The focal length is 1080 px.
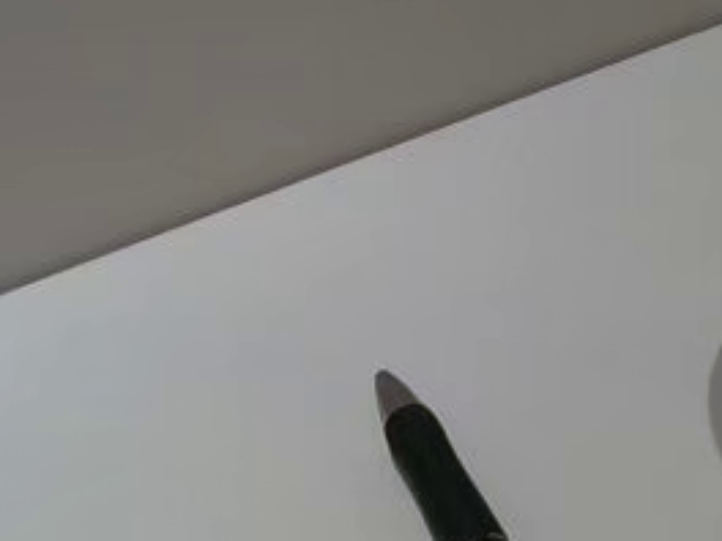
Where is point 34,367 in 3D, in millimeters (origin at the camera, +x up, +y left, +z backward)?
(-24, 79, -271)

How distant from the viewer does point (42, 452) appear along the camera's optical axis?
0.819ft

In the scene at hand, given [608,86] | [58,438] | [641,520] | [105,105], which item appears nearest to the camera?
[641,520]

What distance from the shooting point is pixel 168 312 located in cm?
27.8

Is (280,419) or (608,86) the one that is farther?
(608,86)

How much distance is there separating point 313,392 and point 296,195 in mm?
77

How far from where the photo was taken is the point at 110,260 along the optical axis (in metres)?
0.298

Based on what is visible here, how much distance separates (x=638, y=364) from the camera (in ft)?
0.771

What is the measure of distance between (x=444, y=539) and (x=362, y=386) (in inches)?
2.15

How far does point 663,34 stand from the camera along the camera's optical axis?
0.341 m

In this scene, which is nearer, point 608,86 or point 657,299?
point 657,299

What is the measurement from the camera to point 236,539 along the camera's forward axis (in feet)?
0.723

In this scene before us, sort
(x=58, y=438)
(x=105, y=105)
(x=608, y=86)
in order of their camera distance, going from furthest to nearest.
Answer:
(x=608, y=86) > (x=105, y=105) > (x=58, y=438)

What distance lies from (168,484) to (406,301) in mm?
72

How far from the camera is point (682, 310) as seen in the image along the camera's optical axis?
246mm

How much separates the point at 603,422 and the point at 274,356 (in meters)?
0.080

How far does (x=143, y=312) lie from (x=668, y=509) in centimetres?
14.2

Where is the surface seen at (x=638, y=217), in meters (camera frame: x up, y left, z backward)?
(0.014, -0.072, -0.275)

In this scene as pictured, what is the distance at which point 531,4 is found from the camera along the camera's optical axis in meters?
0.318

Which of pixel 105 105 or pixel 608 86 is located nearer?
pixel 105 105

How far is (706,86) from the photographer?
0.311 m

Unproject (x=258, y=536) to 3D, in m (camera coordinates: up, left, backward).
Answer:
(-0.054, 0.020, -0.220)

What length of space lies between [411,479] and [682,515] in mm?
54
